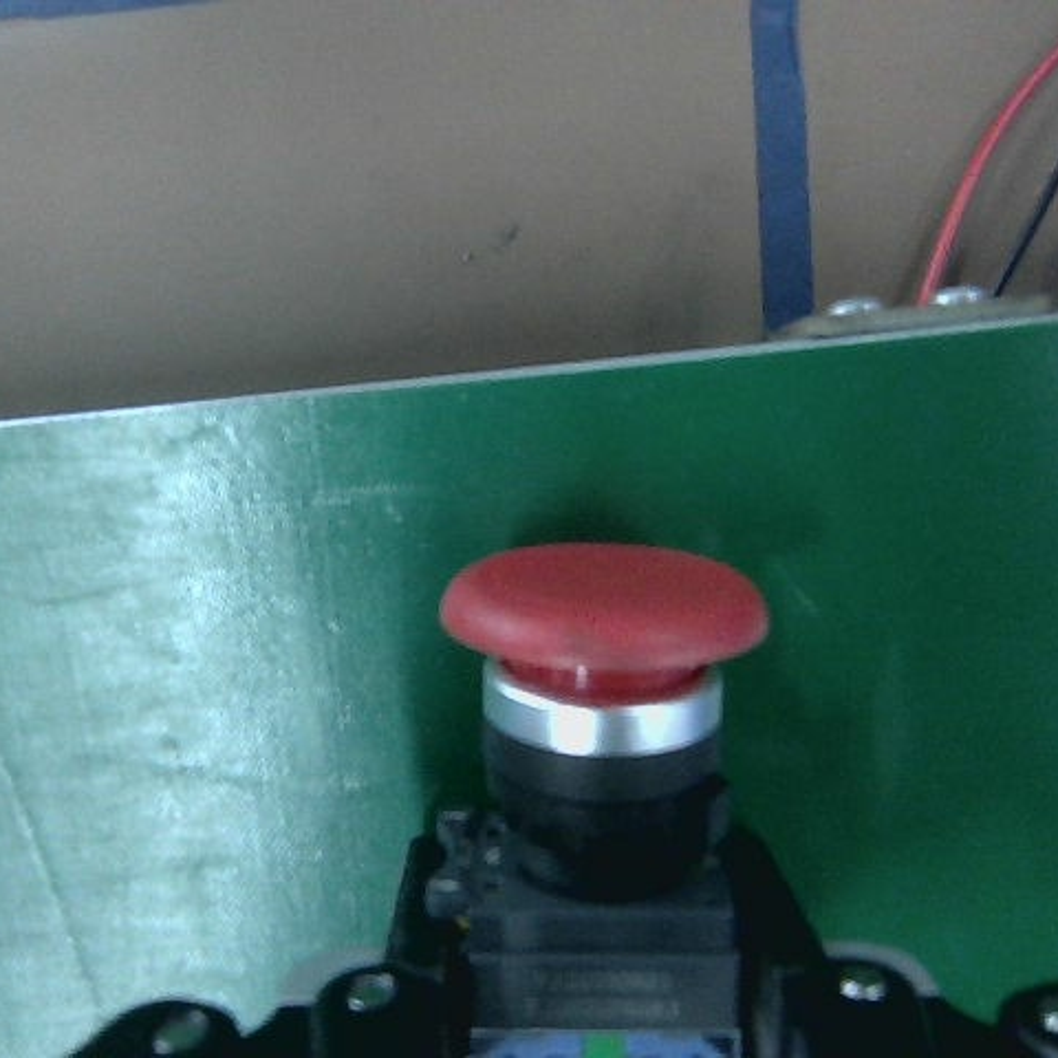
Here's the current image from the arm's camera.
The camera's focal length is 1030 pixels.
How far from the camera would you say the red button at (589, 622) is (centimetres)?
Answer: 12.9
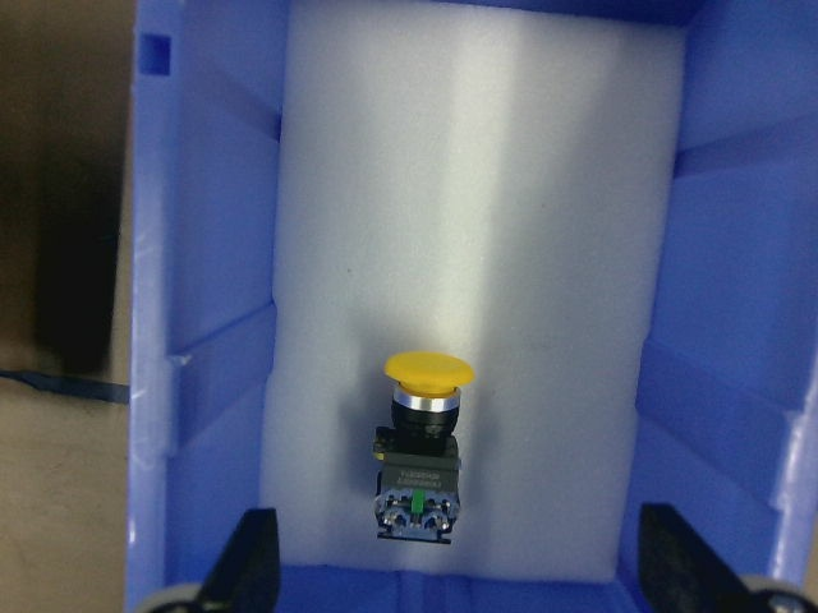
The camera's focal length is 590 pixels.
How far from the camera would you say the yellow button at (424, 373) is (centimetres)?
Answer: 25.2
